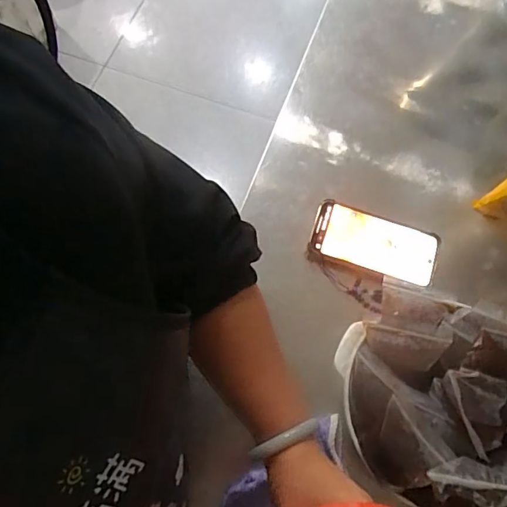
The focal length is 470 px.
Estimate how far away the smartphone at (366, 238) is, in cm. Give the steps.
Opposite edges: (313, 226), (436, 262)
Physical span parallel to the image plane ≈ 16.3 cm
Span in the image = √((436 - 313)² + (262 - 226)²) = 128 px
Distance = focal length × physical span / span in the image = 470 × 16.3 / 128 = 59.9 cm
